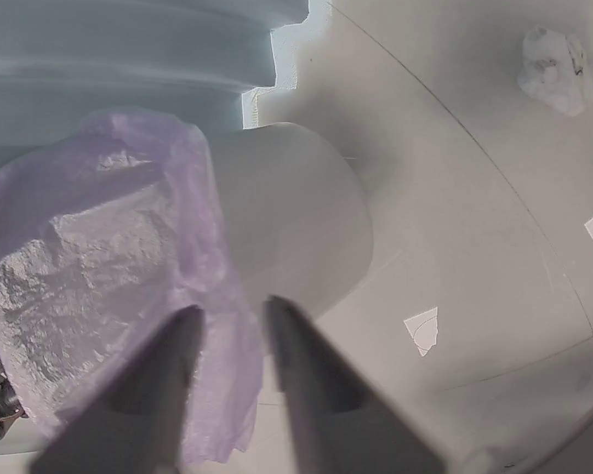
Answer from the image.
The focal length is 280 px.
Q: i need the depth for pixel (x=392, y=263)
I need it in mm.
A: 523 millimeters
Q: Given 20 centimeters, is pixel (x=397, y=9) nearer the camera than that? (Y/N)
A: N
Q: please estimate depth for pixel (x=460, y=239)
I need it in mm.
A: 423 millimeters
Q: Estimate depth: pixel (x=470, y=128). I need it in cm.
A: 36.5 centimeters
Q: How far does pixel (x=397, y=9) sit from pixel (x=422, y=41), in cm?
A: 7.5 centimeters
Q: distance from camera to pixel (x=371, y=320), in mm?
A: 585 millimeters
